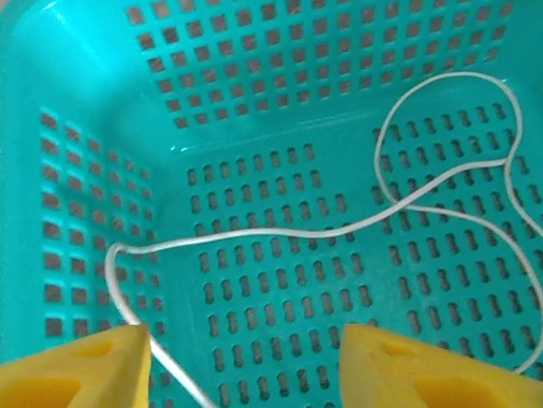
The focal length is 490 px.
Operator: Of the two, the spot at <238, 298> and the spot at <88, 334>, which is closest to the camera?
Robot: The spot at <88, 334>.
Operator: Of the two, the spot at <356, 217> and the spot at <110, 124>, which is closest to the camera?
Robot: The spot at <110, 124>.
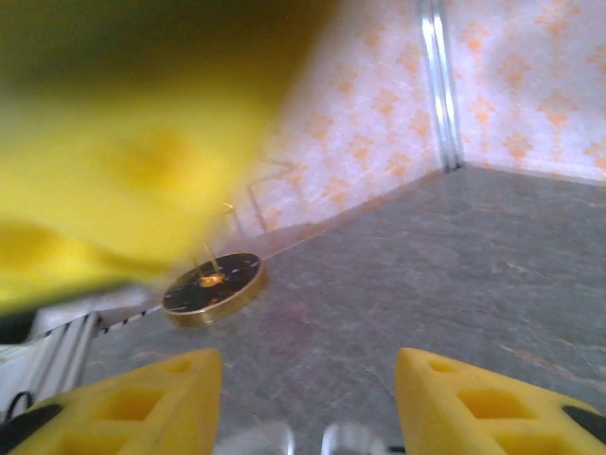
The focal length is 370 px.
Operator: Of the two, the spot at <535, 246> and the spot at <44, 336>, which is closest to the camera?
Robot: The spot at <535, 246>.
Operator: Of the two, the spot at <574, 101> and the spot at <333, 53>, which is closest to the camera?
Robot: The spot at <574, 101>.
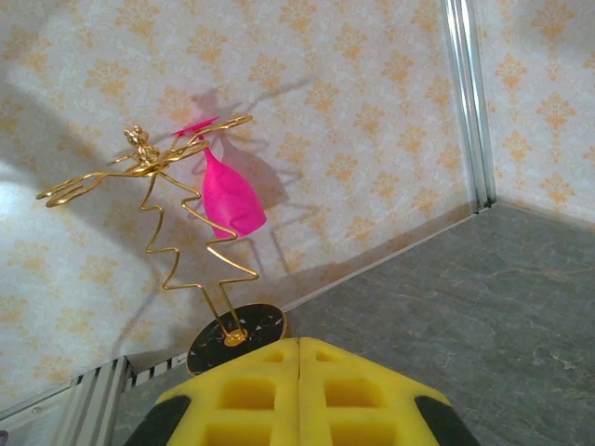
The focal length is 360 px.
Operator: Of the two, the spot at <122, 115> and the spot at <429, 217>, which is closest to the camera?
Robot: The spot at <122, 115>.
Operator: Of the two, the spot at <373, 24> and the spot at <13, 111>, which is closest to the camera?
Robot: The spot at <13, 111>.
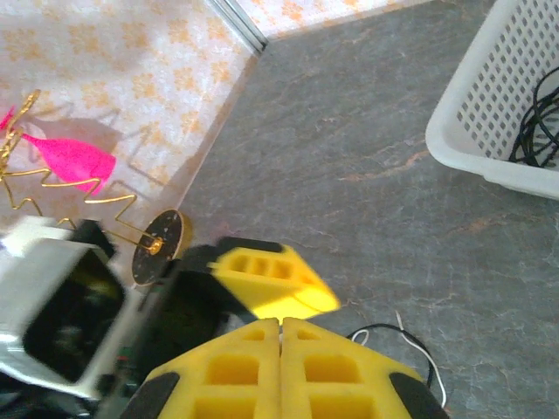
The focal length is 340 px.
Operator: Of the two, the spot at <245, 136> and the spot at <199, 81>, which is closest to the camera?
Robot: The spot at <245, 136>.
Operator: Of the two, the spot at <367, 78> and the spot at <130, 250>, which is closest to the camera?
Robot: The spot at <367, 78>.
